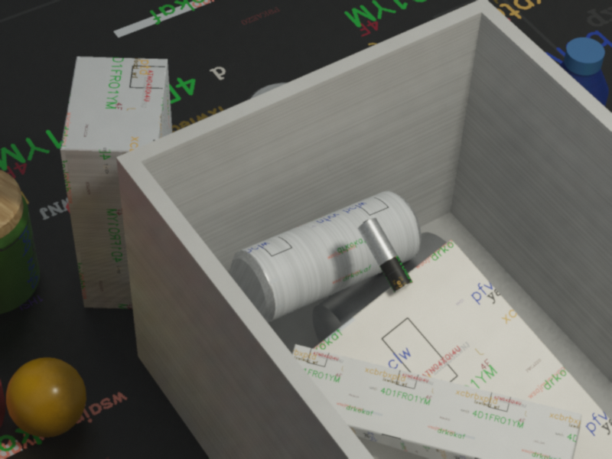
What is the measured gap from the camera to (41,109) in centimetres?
125.4

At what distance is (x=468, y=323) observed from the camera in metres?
0.94

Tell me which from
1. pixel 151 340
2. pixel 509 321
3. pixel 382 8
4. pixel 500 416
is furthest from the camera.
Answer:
pixel 382 8

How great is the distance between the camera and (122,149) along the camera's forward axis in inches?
38.50

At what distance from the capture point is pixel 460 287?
0.95 meters

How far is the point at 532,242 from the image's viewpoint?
1.09m

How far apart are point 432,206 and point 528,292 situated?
0.10 meters

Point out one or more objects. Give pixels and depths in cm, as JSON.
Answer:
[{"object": "battery", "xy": [385, 255], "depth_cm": 93.8}, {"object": "box", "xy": [89, 149], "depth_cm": 97.7}]

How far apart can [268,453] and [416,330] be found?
129 mm

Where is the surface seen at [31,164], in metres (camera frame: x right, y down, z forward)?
(-0.233, -0.055, 1.210)

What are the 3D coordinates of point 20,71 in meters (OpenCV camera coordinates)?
(-0.257, -0.142, 1.284)

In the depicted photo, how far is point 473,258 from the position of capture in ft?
3.78

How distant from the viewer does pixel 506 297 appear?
112.6cm

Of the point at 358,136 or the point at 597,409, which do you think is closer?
the point at 597,409

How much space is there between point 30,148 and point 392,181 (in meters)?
0.33

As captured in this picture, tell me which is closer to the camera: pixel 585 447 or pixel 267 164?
pixel 585 447

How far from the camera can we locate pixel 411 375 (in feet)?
2.95

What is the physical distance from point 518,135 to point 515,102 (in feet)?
0.09
